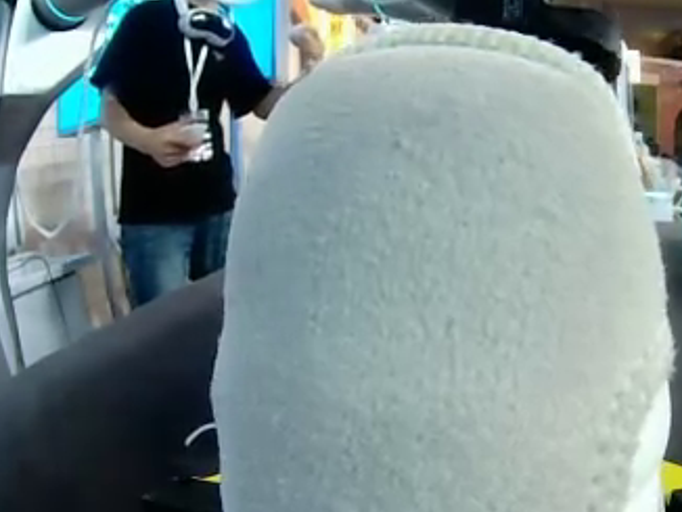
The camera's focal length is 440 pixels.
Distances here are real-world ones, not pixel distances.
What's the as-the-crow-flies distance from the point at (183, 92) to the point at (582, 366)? They're about 1.121 m apart.
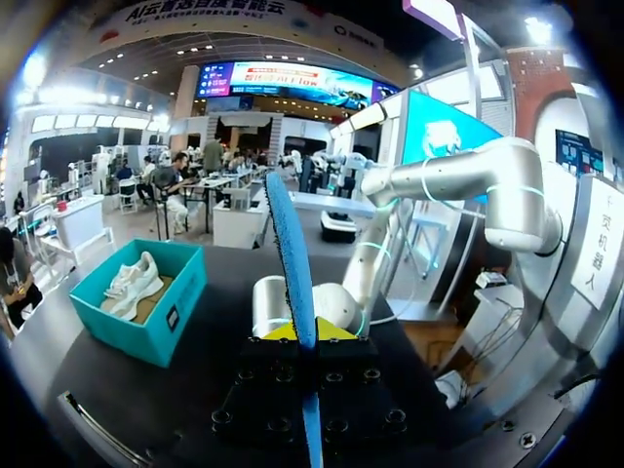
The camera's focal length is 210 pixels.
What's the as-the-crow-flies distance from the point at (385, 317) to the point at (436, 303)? They're about 1.701 m apart.
